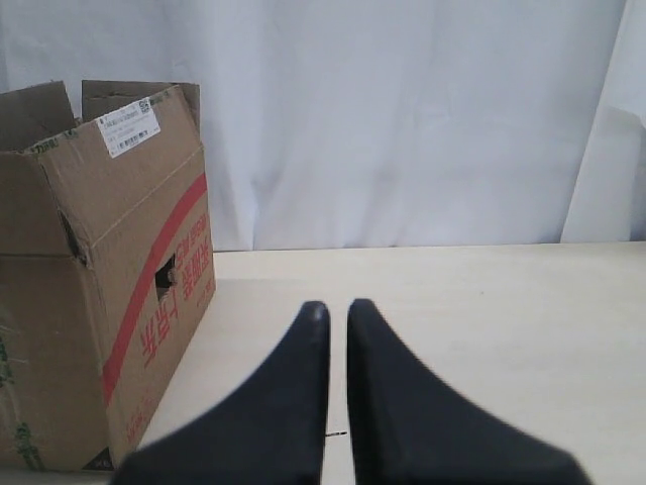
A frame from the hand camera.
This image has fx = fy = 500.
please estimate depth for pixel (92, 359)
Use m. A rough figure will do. The depth is 0.33 m.
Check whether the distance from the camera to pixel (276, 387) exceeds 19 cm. No.
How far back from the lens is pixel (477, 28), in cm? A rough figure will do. Roughly 62 cm.
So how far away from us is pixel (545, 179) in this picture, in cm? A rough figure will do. The camera is 70 cm from pixel (545, 179).
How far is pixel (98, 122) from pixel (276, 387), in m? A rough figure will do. Around 0.31 m, point to point.
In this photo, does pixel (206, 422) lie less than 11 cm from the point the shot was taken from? Yes.
